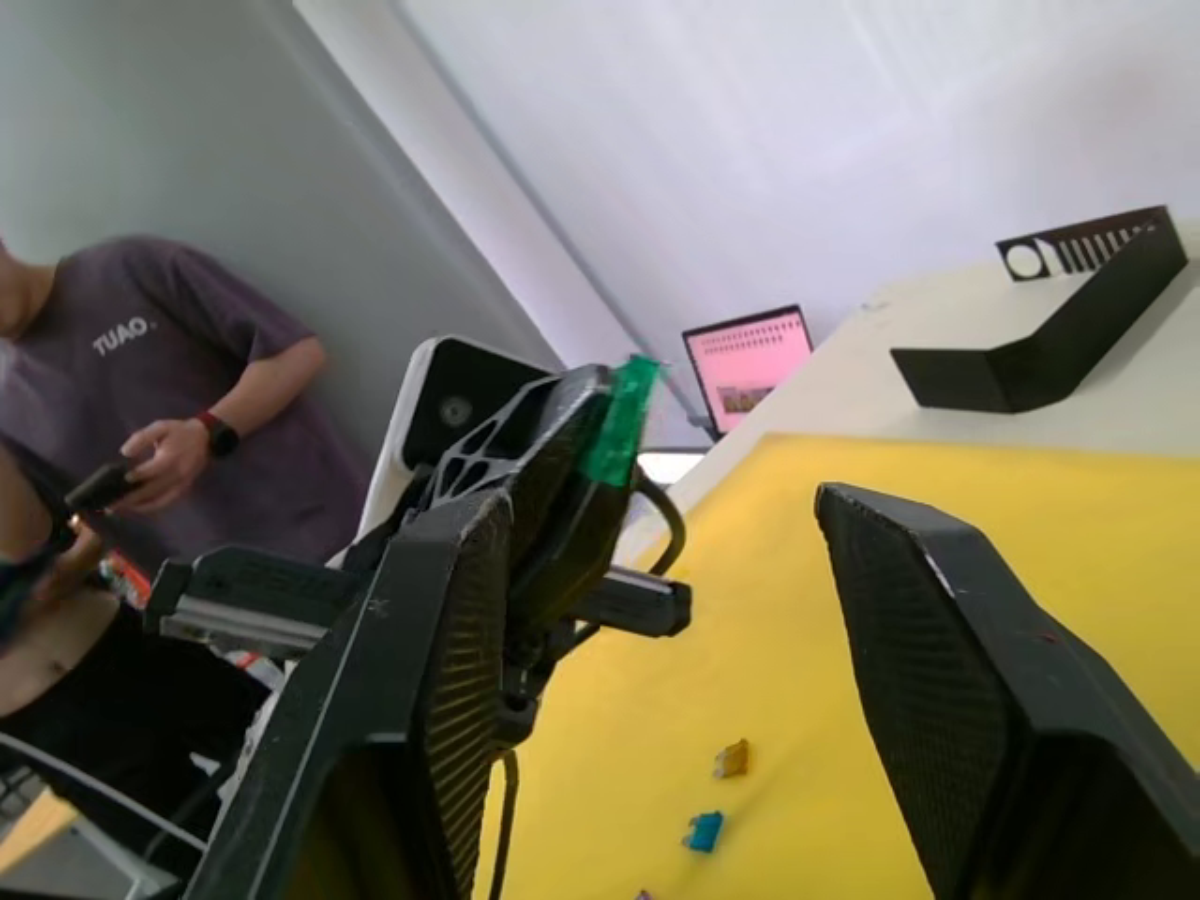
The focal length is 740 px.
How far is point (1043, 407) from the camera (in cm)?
53.5
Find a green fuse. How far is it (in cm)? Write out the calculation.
Location: (619, 419)
Endpoints: (602, 481), (646, 356)
Apparent size = √((646 − 602)² + (481 − 356)²) = 133 px
Physical size ≈ 2.1 cm
Distance from the camera = focal length × physical size / apparent size = 740 × 2.1 / 133 = 11.7 cm
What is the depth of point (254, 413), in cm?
107.2
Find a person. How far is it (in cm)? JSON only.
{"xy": [113, 411], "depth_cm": 107.1}
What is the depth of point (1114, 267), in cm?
55.8
